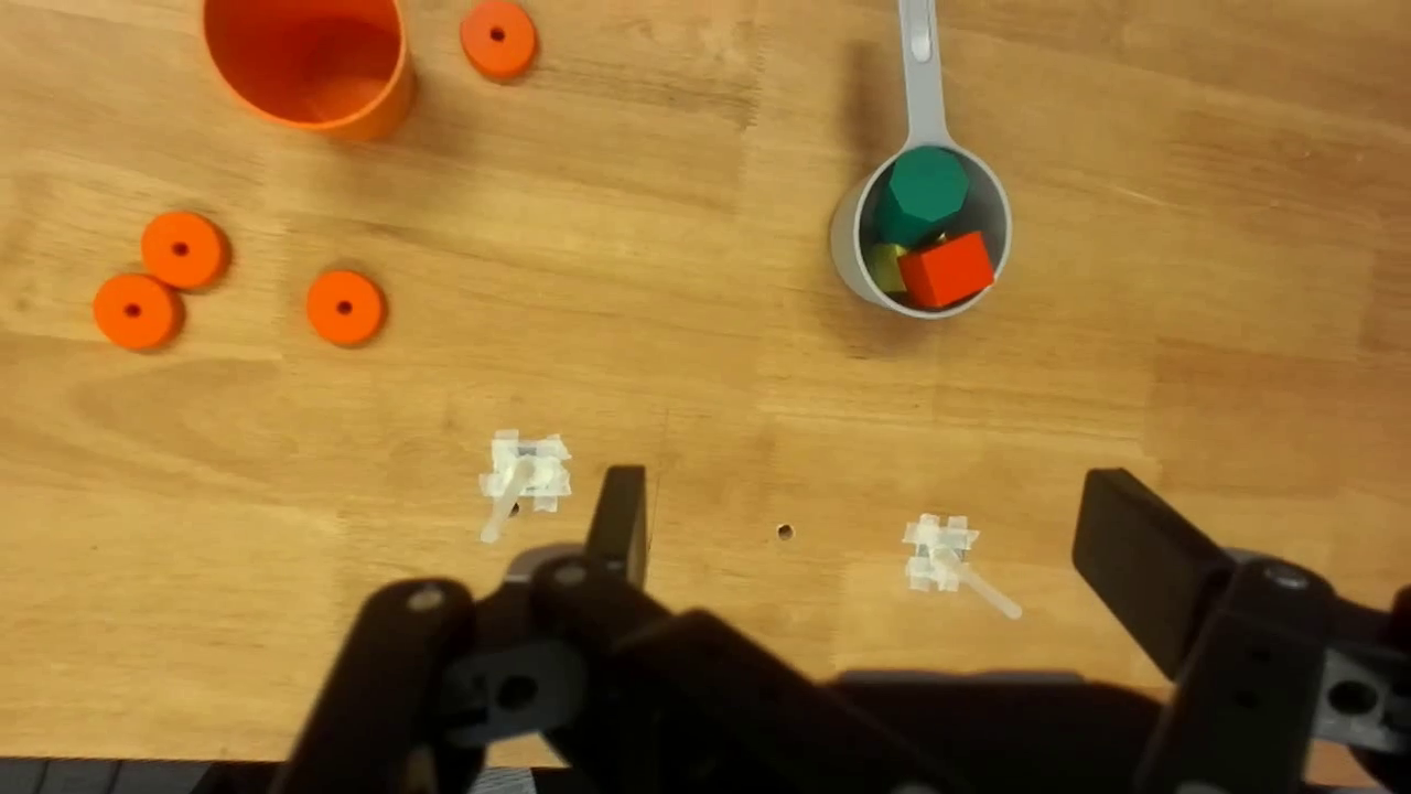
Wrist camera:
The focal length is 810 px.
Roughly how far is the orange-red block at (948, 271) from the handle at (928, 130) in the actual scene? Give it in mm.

71 mm.

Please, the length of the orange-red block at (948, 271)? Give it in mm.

43 mm.

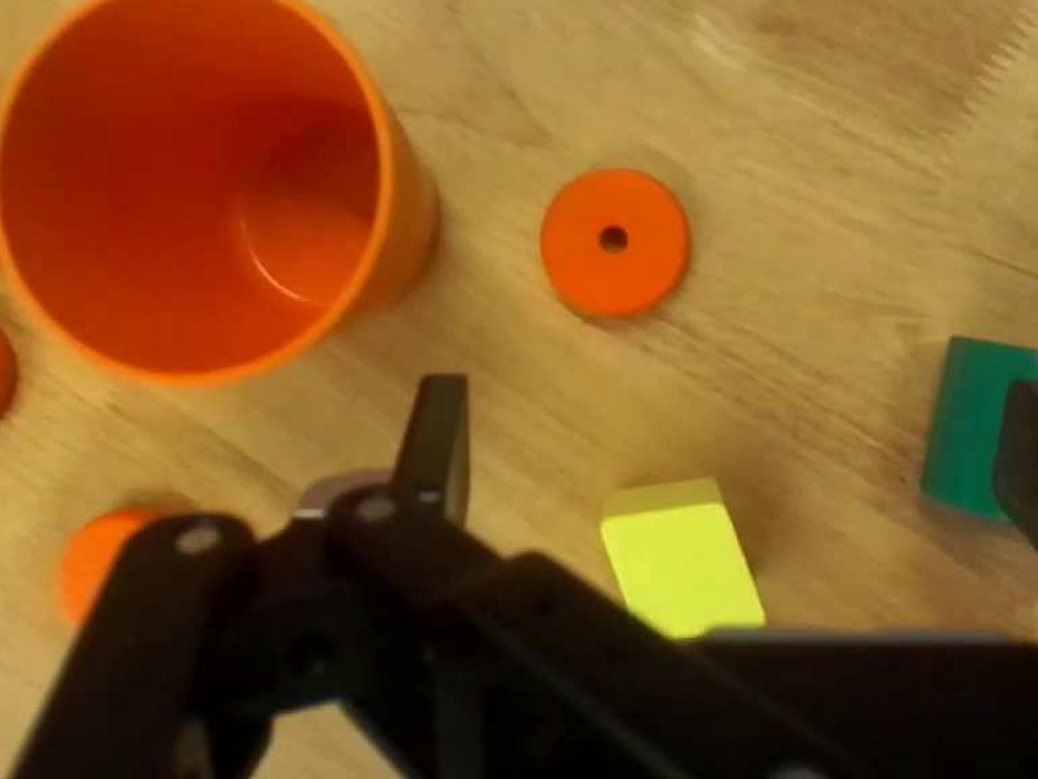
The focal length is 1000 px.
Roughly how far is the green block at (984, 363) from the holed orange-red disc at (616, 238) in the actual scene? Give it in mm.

90 mm.

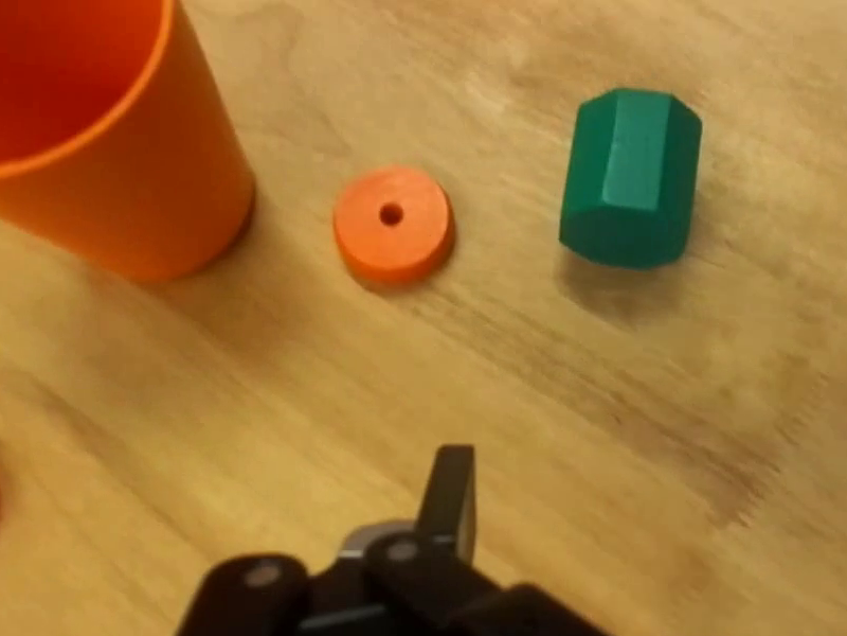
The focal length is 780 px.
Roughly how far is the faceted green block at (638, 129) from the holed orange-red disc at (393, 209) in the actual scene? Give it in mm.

79 mm.

